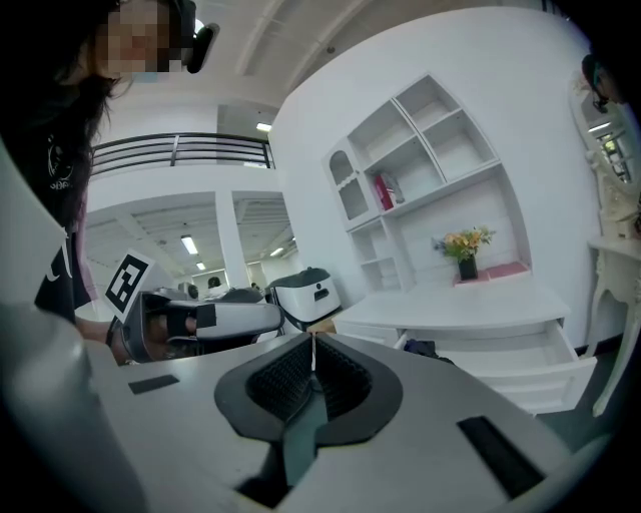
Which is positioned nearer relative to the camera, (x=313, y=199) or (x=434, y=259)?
(x=434, y=259)

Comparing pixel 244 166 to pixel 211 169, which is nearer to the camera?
pixel 211 169

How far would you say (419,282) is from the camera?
95.1 cm

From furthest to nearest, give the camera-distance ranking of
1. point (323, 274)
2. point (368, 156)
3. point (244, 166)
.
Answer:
point (244, 166), point (323, 274), point (368, 156)

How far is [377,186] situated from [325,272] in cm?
85.6

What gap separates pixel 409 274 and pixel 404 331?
50.2 centimetres

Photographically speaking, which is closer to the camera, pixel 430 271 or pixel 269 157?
pixel 430 271

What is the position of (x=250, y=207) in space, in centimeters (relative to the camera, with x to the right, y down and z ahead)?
(-124.9, -88.6, 256.2)

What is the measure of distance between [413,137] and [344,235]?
0.98 m

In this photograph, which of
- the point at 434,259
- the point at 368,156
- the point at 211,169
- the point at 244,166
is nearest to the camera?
the point at 434,259

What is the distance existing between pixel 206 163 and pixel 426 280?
10.243 ft

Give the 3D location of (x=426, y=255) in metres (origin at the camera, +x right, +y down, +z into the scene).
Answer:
(0.719, -0.002, 0.896)

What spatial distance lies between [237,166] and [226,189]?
45.1cm

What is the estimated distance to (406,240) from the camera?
992 millimetres

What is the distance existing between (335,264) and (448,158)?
1.33 meters

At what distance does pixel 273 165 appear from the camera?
235.3 cm

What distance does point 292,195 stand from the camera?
79.30 inches

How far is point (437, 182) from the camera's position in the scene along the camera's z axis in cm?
75.6

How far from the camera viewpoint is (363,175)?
896mm

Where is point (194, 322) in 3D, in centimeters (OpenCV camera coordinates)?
(-10.5, 5.5, 10.0)

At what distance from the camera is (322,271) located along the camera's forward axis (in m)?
1.41

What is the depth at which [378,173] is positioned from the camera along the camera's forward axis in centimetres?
94.4

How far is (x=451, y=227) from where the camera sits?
74.7 cm
